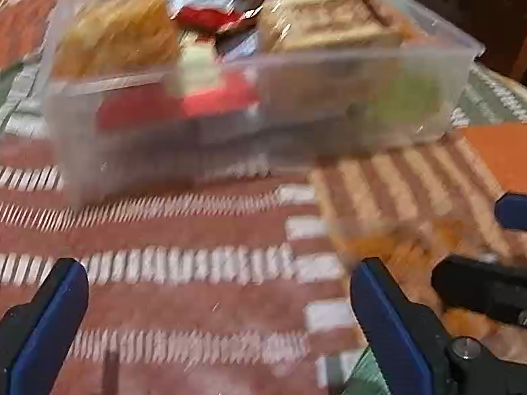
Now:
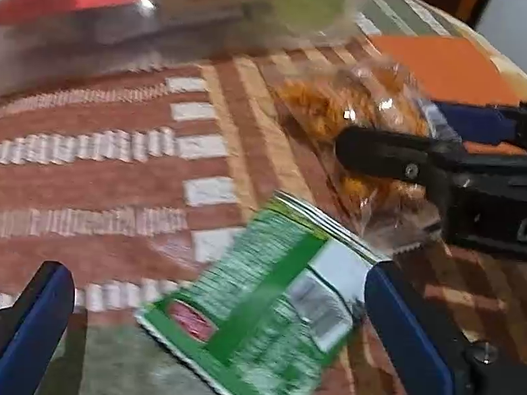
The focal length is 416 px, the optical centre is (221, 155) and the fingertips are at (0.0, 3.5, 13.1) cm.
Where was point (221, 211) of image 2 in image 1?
[341, 336]
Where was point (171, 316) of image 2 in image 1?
out of view
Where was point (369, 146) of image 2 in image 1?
[481, 285]
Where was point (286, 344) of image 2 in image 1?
out of view
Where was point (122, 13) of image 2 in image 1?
[230, 117]
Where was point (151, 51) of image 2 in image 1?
[257, 154]
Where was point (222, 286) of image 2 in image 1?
out of view
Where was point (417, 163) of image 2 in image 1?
out of view
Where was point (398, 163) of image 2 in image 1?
[511, 309]
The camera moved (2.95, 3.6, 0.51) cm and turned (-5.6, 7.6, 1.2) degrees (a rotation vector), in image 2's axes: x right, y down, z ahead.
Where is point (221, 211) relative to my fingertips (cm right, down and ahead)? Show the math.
Match in image 1: (341, 336)
Lens distortion: too large to triangulate
Depth ≈ 16.3 cm
Right of the camera = (x - centre x) * depth / focal length = (221 - 221) * 16.3 / 416 = 0.0 cm
Down from the camera = (y - centre y) * depth / focal length = (211 - 155) * 16.3 / 416 = 2.2 cm
From the fingertips = (right, down, depth) - fingertips = (0.0, 2.2, 16.3) - (0.0, 3.5, 13.1) = (0.0, -1.3, 3.2) cm
Between the fingers? no
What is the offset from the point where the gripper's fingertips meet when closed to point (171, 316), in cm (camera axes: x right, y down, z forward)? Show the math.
Match in image 1: out of view, so can't triangulate
Depth ≈ 12.2 cm
Right of the camera ≈ -1.6 cm
Down from the camera ≈ 5.0 cm
From the fingertips = (right, down, depth) - fingertips = (-1.6, 5.0, 12.2) - (0.0, 3.5, 13.1) = (-1.6, 1.5, -0.9) cm
Between the fingers? maybe
